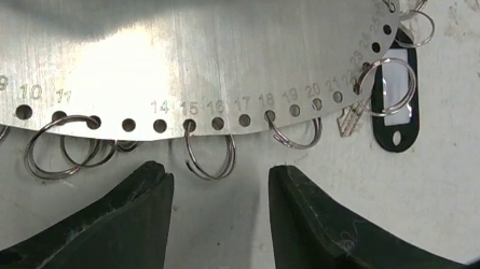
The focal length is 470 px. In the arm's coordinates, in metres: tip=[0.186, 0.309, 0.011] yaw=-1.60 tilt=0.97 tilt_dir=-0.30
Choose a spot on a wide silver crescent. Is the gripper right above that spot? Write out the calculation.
Wide silver crescent: pixel (80, 40)
Where the gripper would land: (207, 172)
Gap right in the picture ≈ -0.042 m
Gap up in the picture ≈ 0.041 m
Picture right, in the arm's axes = (cos(yaw), sin(yaw)) = (cos(-1.60), sin(-1.60)) = (-0.029, -1.000)
Picture up, in the arm's axes = (-sin(yaw), cos(yaw)) = (1.000, -0.029)
Move = gap right × picture right + gap up × picture up = -0.042 × (-0.029, -1.000) + 0.041 × (1.000, -0.029) = (0.042, 0.041) m
New position = tip + move = (0.186, 0.309) + (0.042, 0.041) = (0.228, 0.350) m
Length of the move = √(0.042² + 0.041²) = 0.059 m
Lined up (within 0.02 m)? 0.059 ≥ 0.02, so no
